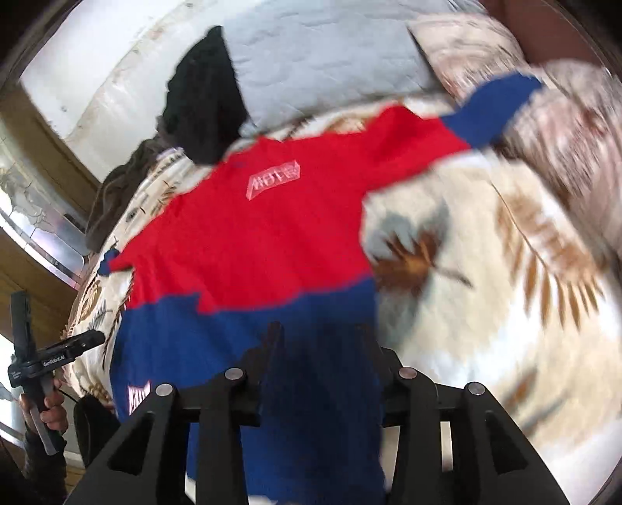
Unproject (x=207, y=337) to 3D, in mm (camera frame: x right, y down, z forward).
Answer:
(-113, 75, 225)

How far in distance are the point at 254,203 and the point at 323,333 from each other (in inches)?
8.87

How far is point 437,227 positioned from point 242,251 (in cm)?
21.6

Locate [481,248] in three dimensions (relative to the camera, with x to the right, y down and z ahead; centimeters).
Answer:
(13.3, -1.4, 16.0)

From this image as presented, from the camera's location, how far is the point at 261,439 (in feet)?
0.511

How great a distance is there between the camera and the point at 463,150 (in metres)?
0.219

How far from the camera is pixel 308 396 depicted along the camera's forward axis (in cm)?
16.6

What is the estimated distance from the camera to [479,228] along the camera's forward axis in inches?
6.49

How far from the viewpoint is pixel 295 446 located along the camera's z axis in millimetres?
146

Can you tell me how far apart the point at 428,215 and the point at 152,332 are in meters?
0.357

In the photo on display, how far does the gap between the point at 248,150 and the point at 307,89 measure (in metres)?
0.177

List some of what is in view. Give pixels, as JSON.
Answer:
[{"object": "patterned pillow", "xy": [544, 108]}]

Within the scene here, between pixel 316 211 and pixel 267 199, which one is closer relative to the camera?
pixel 316 211

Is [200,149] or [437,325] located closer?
[437,325]

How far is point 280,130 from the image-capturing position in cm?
46.5

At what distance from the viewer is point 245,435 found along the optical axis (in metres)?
0.161

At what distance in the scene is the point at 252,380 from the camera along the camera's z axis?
0.245 feet

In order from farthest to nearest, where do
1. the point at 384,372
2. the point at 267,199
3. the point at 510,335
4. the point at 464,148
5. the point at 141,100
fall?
the point at 141,100
the point at 267,199
the point at 464,148
the point at 510,335
the point at 384,372
